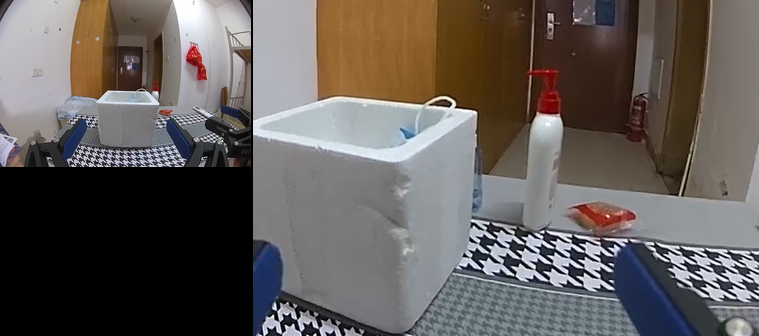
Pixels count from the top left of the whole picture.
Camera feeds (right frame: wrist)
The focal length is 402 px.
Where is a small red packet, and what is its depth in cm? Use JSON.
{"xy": [600, 213], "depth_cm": 48.4}
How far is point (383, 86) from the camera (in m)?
1.690
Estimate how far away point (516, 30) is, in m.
3.157
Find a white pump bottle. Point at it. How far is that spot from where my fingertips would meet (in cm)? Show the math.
Where the fingertips would meet: pixel (449, 239), depth ≈ 12.9 cm
White pump bottle: pixel (543, 172), depth ≈ 47.0 cm
Ahead = object depth - fingertip depth = 47.0 - 12.9 = 34.1 cm
Right of the fingertips ≈ 11.5 cm
Down from the fingertips ≈ 1.5 cm
Distance = sqrt(ahead^2 + right^2 + down^2) = sqrt(34.1^2 + 11.5^2 + 1.5^2) = 36.0 cm
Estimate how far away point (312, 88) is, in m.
1.763
